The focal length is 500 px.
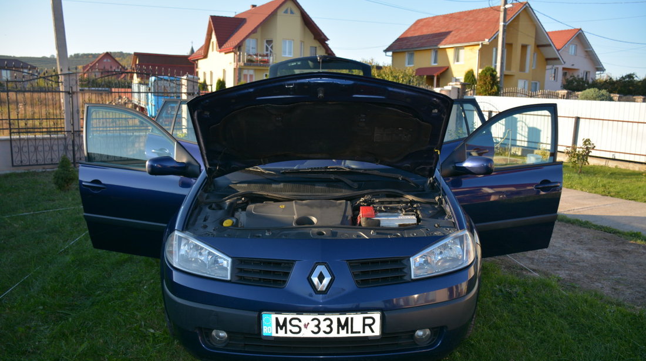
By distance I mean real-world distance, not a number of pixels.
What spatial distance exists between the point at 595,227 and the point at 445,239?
4611 mm

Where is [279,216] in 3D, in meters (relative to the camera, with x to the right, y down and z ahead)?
(-0.28, 0.23, 3.27)

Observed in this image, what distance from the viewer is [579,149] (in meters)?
11.9

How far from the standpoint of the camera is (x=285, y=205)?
3.41 m

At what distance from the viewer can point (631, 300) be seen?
401cm

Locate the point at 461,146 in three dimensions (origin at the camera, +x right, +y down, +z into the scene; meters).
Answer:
(1.07, -0.26, 3.87)

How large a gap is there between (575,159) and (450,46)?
27.2 metres

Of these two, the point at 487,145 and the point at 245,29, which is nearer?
the point at 487,145

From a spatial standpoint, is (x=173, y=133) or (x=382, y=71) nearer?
(x=173, y=133)

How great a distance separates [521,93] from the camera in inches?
850

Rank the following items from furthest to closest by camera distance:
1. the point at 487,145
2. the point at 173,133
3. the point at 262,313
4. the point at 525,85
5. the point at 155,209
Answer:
1. the point at 525,85
2. the point at 173,133
3. the point at 487,145
4. the point at 155,209
5. the point at 262,313

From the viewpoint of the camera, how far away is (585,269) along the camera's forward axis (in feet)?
15.7

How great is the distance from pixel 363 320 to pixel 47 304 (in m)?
2.63

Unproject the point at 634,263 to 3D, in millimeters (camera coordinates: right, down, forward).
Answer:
(3061, 819, 4957)

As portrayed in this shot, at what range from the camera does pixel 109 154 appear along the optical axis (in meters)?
4.28

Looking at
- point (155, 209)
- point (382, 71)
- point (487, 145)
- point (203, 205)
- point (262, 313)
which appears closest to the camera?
point (262, 313)

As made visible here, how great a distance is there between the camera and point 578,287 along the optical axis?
14.0 feet

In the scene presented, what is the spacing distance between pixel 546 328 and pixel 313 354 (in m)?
1.83

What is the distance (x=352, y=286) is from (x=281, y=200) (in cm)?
108

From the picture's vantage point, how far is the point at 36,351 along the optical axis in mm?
3146

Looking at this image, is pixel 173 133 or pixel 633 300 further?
pixel 173 133

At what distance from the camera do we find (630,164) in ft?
39.2

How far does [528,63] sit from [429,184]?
38.6m
